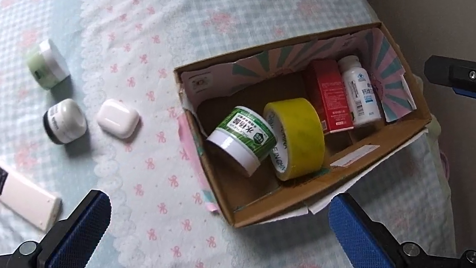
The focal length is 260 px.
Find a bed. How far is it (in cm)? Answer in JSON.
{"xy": [220, 1], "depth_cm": 42.3}
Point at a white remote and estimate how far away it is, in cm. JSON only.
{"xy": [20, 193], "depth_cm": 28.3}
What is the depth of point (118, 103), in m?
0.34
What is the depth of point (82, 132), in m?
0.32
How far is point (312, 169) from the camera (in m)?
0.29
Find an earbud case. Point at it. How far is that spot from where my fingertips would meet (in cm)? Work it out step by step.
Where the fingertips would meet: pixel (220, 187), depth ≈ 13.1 cm
Earbud case: pixel (117, 118), depth ≈ 33.4 cm
Ahead = object depth - fingertip depth = 33.4 - 13.1 = 20.3 cm
Right of the fingertips ≈ -14.0 cm
Down from the fingertips ≈ -3.7 cm
Distance = √(ahead² + right² + down²) = √(20.3² + (-14.0)² + (-3.7)²) = 24.9 cm
